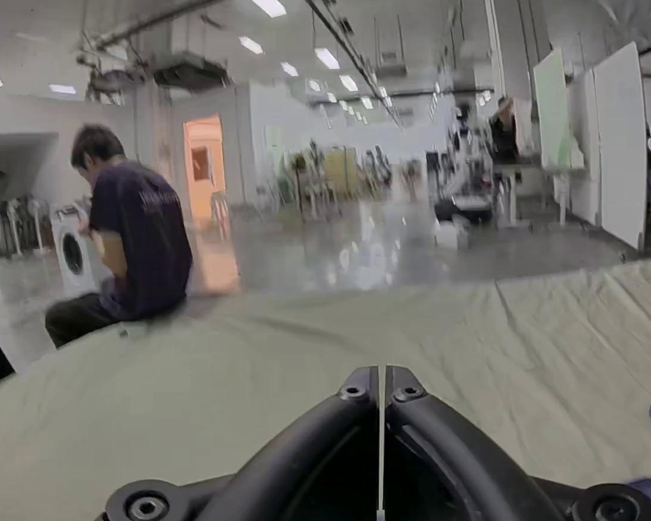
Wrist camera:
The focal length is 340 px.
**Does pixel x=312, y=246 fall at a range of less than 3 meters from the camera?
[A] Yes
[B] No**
B

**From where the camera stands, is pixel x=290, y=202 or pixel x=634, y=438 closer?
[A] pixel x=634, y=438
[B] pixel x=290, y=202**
A

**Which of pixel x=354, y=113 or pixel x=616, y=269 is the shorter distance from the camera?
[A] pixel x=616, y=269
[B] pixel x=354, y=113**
A

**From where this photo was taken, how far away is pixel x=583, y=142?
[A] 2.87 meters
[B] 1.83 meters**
A

